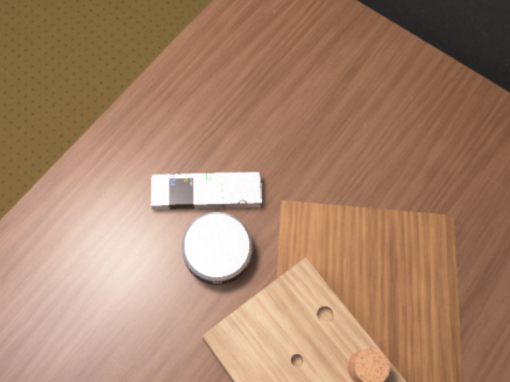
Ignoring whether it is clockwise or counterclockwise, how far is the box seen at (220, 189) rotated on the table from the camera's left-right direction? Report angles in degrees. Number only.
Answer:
3
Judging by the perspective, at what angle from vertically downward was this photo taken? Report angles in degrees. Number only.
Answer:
20
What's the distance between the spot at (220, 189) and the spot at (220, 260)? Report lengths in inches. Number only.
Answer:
4
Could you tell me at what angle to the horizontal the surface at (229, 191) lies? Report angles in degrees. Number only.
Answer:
0
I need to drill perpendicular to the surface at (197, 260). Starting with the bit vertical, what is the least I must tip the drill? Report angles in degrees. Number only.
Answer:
1
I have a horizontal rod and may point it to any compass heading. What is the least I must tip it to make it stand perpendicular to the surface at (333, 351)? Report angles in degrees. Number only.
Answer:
90
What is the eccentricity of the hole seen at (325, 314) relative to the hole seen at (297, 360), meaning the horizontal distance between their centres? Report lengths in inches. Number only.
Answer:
2
